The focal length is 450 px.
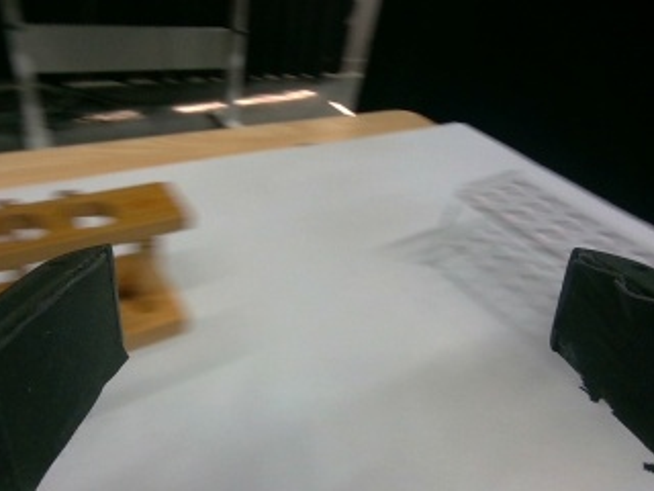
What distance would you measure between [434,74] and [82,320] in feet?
5.010

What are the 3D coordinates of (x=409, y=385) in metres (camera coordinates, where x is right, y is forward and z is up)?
(0.049, 0.270, -0.084)

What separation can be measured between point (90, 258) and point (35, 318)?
17mm

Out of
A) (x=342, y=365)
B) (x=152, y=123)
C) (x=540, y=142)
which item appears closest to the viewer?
(x=342, y=365)

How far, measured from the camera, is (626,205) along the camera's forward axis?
0.982 metres

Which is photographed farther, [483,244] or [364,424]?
[483,244]

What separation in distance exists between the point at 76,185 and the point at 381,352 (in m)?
0.279

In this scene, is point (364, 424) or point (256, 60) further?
point (256, 60)

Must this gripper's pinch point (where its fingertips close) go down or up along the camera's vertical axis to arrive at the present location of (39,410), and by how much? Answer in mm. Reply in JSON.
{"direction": "down", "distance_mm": 17}

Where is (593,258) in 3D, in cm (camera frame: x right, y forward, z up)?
(4.7, 8.1, -0.2)

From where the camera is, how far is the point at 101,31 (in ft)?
4.683

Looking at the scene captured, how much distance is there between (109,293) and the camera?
3.16 inches

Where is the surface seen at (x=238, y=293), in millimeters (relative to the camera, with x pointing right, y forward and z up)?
(-61, 298, -33)

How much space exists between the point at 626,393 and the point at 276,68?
253.4 cm

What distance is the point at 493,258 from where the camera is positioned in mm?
393

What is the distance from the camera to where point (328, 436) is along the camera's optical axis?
232 mm

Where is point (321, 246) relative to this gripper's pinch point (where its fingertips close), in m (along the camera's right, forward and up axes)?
(-0.006, 0.244, 0.007)

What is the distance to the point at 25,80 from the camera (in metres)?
1.346

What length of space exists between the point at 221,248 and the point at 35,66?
4.916ft

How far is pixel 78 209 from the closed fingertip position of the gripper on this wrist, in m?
0.151

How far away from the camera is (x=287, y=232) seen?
36.5 cm

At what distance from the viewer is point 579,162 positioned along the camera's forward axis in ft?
3.459

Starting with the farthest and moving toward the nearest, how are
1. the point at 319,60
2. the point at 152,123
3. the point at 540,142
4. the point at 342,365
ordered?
the point at 319,60 > the point at 152,123 > the point at 540,142 > the point at 342,365

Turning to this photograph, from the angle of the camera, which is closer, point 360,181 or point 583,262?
point 583,262

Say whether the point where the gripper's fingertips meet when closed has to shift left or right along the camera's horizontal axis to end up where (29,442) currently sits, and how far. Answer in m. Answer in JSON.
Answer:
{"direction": "left", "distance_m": 0.043}

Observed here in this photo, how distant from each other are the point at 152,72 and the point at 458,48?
142.2 centimetres

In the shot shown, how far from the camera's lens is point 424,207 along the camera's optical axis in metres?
0.441
